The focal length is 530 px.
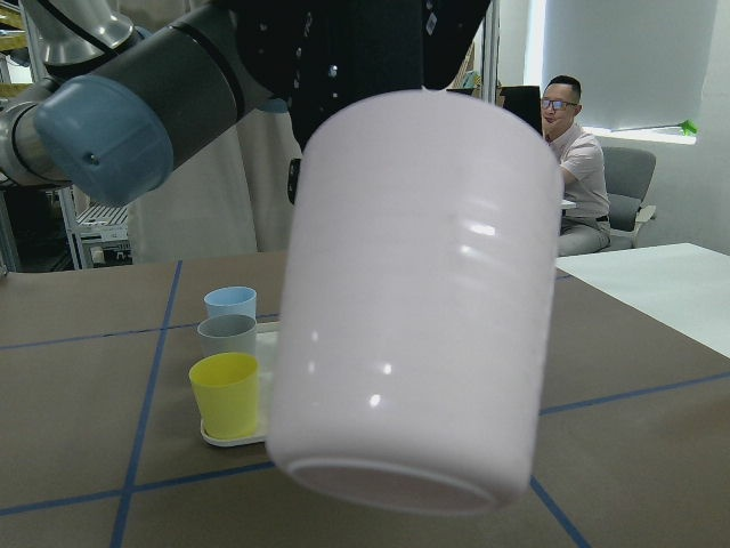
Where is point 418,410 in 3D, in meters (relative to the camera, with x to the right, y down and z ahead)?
(0.011, 0.031, 0.117)

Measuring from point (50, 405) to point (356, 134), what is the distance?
2.337 feet

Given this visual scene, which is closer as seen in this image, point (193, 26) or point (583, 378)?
point (193, 26)

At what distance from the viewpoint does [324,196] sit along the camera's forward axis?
0.148 m

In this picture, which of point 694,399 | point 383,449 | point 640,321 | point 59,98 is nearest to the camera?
point 383,449

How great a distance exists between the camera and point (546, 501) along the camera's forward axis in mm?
506

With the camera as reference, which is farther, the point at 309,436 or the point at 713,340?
the point at 713,340

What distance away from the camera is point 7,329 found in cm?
92.4

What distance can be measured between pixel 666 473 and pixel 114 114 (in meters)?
0.595

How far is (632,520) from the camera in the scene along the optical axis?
48.2 cm

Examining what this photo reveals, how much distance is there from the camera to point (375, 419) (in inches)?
4.59

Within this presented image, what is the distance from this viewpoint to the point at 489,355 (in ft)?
0.414

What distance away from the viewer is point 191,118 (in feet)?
1.197

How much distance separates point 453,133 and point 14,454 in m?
0.665

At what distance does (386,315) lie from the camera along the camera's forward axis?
0.126 metres

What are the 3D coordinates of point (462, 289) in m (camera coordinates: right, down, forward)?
(0.024, 0.004, 0.129)

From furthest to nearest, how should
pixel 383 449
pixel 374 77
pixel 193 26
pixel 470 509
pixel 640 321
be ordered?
1. pixel 640 321
2. pixel 193 26
3. pixel 374 77
4. pixel 470 509
5. pixel 383 449

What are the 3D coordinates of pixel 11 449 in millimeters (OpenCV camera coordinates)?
(-410, 205, 607)

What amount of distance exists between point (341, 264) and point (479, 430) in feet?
0.171

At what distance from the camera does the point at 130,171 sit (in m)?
0.353

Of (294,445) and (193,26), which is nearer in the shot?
(294,445)

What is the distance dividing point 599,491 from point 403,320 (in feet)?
1.619

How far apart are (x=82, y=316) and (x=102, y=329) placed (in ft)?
0.267
